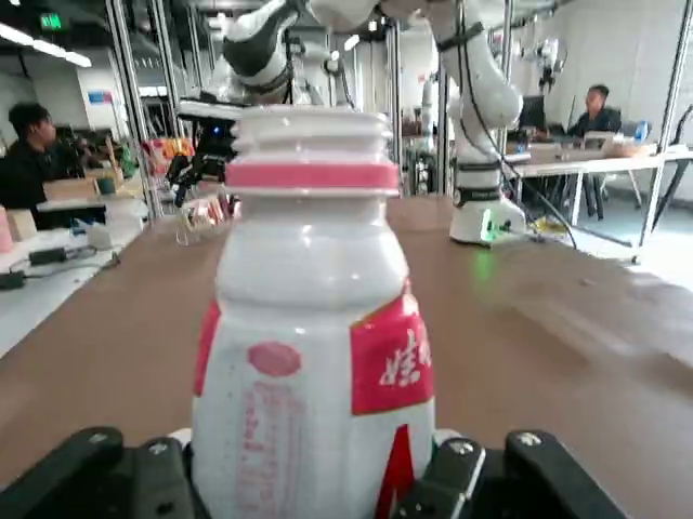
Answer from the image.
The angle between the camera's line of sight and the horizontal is 19°.
